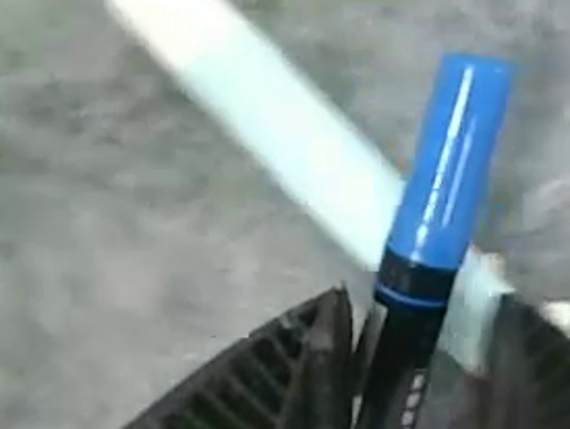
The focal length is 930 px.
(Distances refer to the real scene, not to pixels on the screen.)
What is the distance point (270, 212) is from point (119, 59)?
0.031m

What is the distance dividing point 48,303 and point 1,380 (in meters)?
0.013

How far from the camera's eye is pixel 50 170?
0.141 metres

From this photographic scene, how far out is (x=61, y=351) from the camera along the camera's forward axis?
0.472 feet

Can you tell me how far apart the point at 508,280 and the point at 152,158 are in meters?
0.055

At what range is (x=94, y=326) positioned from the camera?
5.63 inches

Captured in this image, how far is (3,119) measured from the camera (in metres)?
0.141

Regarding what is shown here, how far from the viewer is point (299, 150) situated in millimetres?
129

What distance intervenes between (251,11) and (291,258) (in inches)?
1.43

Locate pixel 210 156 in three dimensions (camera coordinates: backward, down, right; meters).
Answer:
(-0.139, -0.008, -0.011)

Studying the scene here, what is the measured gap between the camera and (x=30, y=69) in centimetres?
14.0

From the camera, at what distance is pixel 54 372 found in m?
0.144

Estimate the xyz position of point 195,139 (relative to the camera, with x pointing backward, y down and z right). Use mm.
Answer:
(-139, -11, -13)

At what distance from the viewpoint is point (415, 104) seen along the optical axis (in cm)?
13.5

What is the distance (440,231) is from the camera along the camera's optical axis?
0.387ft

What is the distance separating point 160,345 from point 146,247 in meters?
0.014

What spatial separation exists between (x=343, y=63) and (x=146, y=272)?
1.65 inches

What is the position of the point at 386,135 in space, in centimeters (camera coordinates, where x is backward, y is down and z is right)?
(-13.6, -1.2, 1.5)
